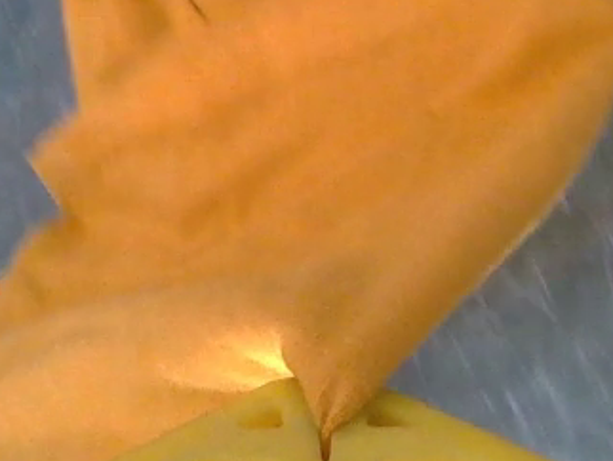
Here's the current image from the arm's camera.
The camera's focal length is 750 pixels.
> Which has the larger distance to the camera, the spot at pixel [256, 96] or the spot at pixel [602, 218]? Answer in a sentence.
The spot at pixel [256, 96] is farther.
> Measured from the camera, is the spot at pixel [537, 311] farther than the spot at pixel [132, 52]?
No.
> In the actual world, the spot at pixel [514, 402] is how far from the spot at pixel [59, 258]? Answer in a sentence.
They're about 8 inches apart.
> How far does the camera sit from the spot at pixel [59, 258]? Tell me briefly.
13 inches, roughly.
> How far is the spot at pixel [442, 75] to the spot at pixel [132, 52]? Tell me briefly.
About 5 inches, straight-line.
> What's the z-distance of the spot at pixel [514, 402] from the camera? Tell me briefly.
Maybe 9 inches.
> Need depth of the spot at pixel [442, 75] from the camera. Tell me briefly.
Somewhere near 9 inches.
